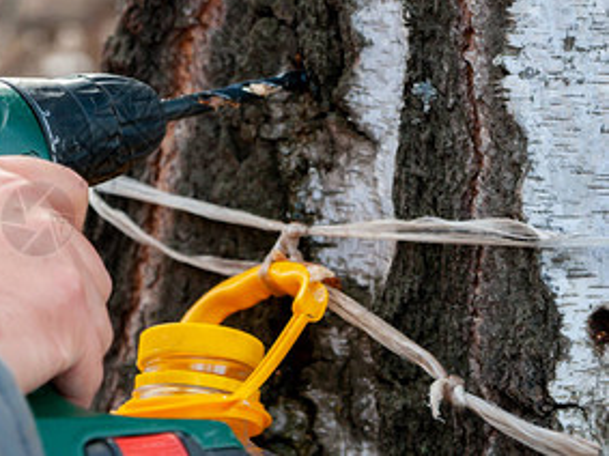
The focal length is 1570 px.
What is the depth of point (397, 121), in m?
0.696
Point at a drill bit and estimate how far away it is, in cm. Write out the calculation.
Position in the image: (231, 95)
Edges: (164, 110), (306, 78)
Span in the image = sqrt((306 - 164)^2 + (110 - 78)^2) = 146 px
Real span: about 6.7 cm
Distance = focal length * real span / span in the image = 1570 * 6.7 / 146 = 72.0 cm
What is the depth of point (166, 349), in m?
0.665
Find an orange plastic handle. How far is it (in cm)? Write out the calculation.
Position in the image: (257, 293)
Edges: (183, 321), (317, 282)
Span in the image = sqrt((317 - 183)^2 + (321 - 282)^2) = 140 px
Real span: about 6.2 cm
Distance = focal length * real span / span in the image = 1570 * 6.2 / 140 = 69.5 cm
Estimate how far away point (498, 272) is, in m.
0.664
